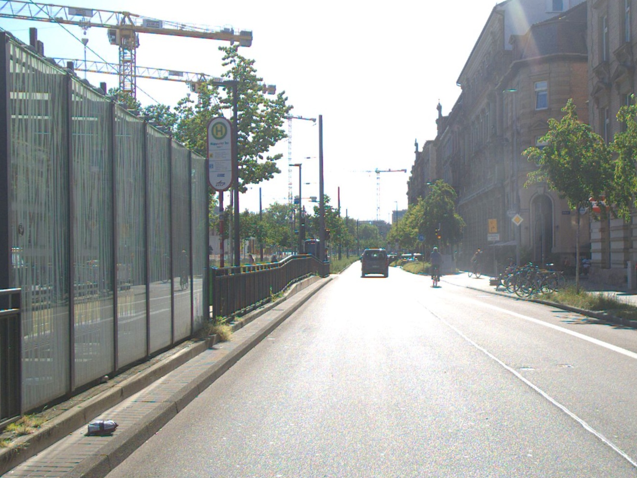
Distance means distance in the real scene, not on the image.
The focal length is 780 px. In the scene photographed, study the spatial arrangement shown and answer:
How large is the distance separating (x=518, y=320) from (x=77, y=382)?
13.3 meters

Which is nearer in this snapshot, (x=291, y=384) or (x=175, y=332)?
(x=291, y=384)

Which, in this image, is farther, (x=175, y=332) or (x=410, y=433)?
(x=175, y=332)

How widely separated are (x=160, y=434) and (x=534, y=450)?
10.2 feet

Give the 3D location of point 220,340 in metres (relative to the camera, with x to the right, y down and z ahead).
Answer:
(-1.53, 1.51, 12.42)

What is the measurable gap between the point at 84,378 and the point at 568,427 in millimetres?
4387

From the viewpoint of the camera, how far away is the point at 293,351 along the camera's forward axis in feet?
40.4

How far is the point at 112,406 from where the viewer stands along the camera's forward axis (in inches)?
279

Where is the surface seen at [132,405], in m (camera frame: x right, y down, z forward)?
(-1.71, 1.47, 7.40)

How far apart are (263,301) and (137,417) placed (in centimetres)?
1228

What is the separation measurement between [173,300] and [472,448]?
17.6 feet

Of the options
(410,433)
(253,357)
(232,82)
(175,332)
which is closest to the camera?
(410,433)

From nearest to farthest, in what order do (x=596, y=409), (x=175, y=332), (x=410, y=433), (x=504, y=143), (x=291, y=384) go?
(x=410, y=433) < (x=596, y=409) < (x=291, y=384) < (x=175, y=332) < (x=504, y=143)

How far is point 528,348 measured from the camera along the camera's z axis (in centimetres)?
1292

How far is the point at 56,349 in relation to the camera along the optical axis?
6.58 m

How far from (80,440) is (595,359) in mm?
8141

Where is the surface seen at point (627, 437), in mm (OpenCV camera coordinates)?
(2668, 1638, 6566)

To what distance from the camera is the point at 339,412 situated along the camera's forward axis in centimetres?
761

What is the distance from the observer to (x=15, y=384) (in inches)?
216

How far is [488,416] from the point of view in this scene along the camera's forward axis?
7.34 meters

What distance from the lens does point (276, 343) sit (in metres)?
13.4

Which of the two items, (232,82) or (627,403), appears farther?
(232,82)

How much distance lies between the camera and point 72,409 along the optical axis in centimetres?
640
